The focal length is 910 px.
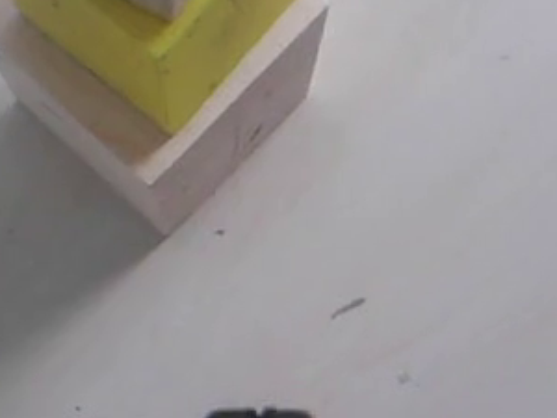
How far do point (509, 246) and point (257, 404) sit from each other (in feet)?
0.37

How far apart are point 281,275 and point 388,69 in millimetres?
92

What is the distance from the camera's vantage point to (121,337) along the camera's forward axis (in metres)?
0.33

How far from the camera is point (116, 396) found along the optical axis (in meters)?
0.33

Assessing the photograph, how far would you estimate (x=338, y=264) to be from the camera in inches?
13.44

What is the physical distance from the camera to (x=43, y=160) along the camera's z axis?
1.132ft

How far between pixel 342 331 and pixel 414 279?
3.4 centimetres

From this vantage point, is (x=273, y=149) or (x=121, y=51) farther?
(x=273, y=149)

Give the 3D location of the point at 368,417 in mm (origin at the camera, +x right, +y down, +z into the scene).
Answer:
(33, 75, 329)

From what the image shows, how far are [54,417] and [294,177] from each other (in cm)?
12.4

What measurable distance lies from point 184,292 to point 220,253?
0.064 feet

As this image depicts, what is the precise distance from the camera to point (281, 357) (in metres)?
0.33

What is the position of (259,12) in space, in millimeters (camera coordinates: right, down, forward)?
(-5, -54, 251)

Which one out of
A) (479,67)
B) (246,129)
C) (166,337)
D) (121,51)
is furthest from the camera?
(479,67)

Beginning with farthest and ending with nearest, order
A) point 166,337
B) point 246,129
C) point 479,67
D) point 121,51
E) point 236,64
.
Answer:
point 479,67 > point 166,337 > point 246,129 > point 236,64 > point 121,51

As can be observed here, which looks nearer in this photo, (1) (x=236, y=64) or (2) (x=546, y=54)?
(1) (x=236, y=64)

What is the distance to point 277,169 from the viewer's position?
349 mm

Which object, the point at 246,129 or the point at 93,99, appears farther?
the point at 246,129

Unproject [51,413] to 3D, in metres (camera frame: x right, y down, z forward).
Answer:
(-0.081, 0.073, 0.323)

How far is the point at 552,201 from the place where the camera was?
13.83 inches

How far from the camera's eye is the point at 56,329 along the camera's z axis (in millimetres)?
331

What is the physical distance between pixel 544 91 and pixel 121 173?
0.565 ft

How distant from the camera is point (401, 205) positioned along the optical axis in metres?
0.35
